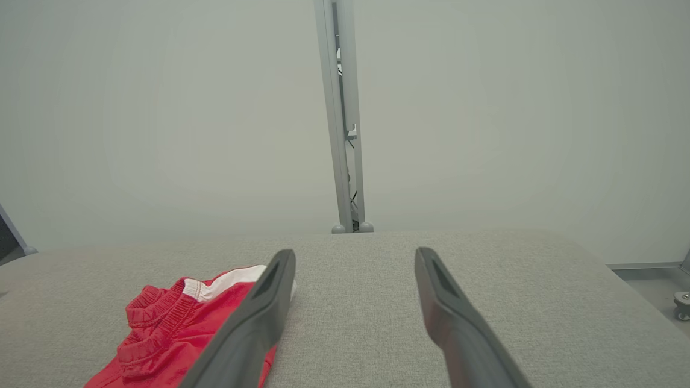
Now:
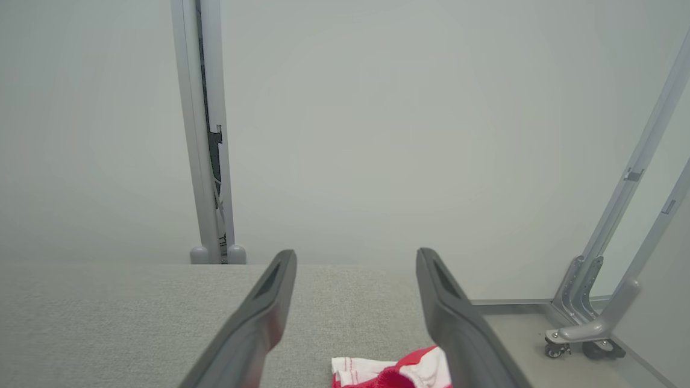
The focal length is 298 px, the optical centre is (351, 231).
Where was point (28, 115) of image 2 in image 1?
[220, 137]
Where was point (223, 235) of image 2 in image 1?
[355, 217]
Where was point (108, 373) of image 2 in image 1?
[353, 293]
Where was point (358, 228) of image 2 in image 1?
[471, 201]
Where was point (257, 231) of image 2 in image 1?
[382, 211]
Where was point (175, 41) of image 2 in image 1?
[320, 65]
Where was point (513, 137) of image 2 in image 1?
[630, 97]
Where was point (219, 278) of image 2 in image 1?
[387, 240]
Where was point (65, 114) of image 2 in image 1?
[245, 133]
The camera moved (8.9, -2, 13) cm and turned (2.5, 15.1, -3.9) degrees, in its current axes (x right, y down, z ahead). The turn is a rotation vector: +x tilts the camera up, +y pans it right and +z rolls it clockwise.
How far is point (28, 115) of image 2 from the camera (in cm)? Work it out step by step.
Same point in image 1: (220, 137)
Lens distortion: too large to triangulate
Depth by eye ≈ 50.2 cm
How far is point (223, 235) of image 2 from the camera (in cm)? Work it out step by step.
Same point in image 1: (355, 217)
Lens distortion: small
Without the rotation = (355, 217) rotated by (-2.5, -15.1, 3.9) degrees = (275, 227)
Parallax in x = 275 − 223 = 52 px
Pixels from centre = 275 − 351 = -76 px
Depth = (focal length × move right − pixels from centre × move ahead) / parallax = (298 × 8.9 − (-76) × 13) / 52 = (2652.2 − (-988)) / 52 = 3640.2 / 52 = 70.0 cm
